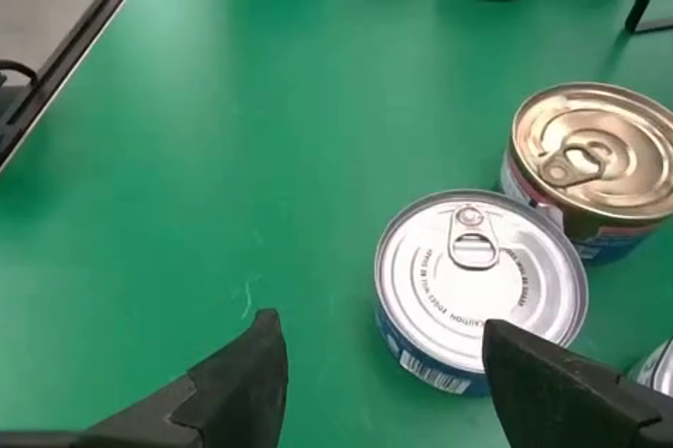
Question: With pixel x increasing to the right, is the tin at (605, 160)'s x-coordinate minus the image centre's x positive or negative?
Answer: positive

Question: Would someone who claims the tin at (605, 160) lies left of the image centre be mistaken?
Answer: yes

